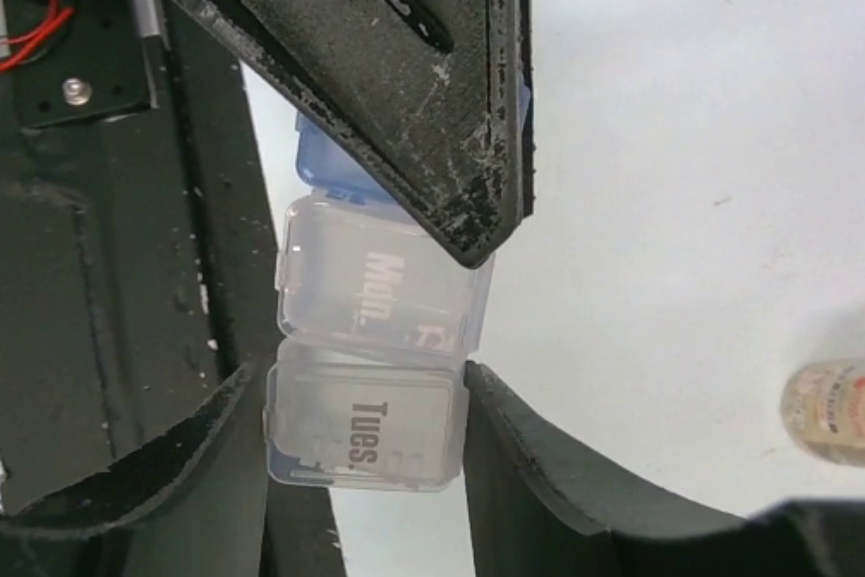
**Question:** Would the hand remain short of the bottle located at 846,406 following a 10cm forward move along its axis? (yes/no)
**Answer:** No.

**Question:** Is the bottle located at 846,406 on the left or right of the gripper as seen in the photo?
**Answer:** It's right for the bottle located at 846,406.

